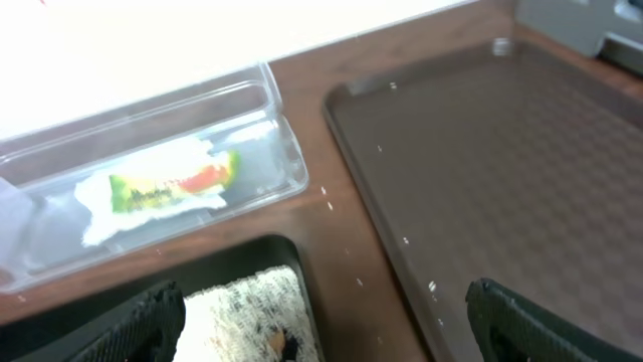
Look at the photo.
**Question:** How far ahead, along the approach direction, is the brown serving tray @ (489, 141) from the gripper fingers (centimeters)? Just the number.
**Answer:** 25.7

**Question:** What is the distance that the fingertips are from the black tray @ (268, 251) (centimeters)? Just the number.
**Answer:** 18.5

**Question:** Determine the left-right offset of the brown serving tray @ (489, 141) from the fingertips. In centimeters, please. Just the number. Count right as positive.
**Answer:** 17.6

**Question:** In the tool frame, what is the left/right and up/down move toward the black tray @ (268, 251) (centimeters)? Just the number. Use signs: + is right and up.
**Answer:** (-4.5, -10.0)

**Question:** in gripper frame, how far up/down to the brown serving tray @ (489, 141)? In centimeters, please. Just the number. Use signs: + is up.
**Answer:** -4.1

